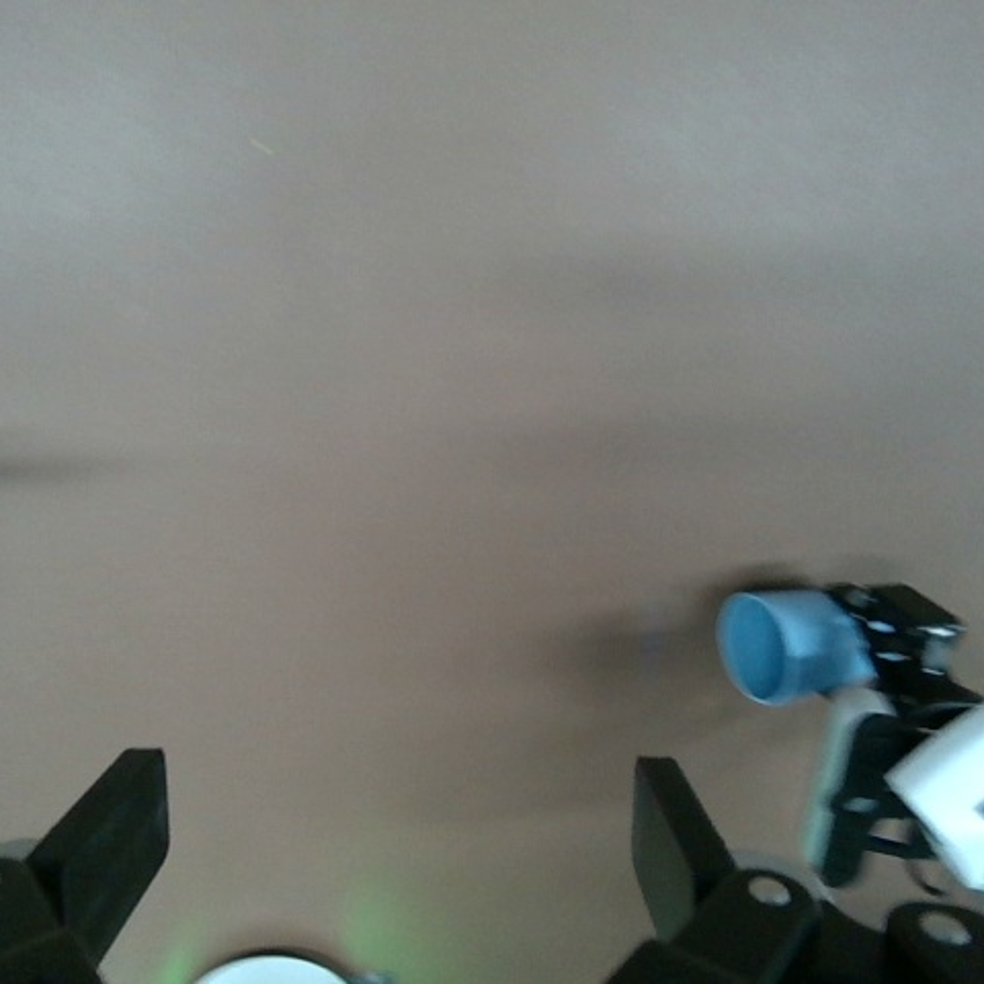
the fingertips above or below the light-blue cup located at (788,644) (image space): below
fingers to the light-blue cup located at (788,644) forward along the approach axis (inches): 13.3
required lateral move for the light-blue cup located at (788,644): right
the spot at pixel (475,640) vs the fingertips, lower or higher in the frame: higher
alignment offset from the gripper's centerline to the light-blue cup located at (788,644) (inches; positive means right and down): 8.9, 2.3
